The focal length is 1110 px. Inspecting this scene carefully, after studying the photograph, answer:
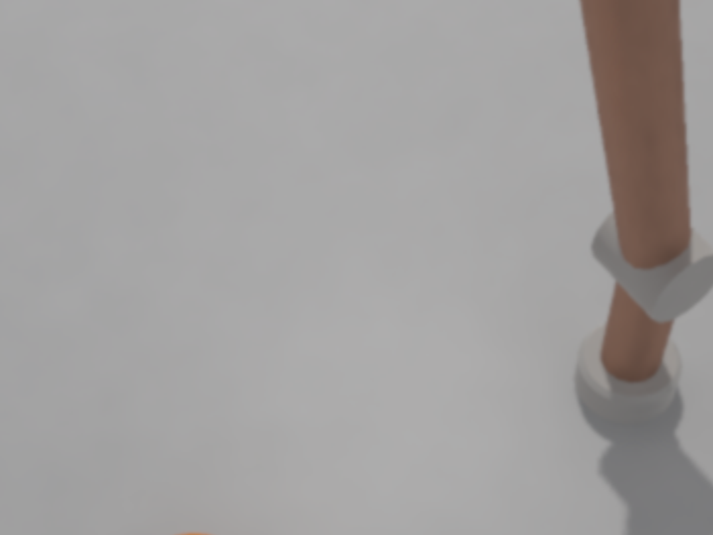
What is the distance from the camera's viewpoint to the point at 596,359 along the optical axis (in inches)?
31.67

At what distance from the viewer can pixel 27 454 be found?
823 mm

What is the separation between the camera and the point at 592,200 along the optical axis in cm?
94.6

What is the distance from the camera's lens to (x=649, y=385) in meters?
0.788

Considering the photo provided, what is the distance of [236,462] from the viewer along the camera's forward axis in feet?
2.652

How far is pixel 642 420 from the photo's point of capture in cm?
80.1
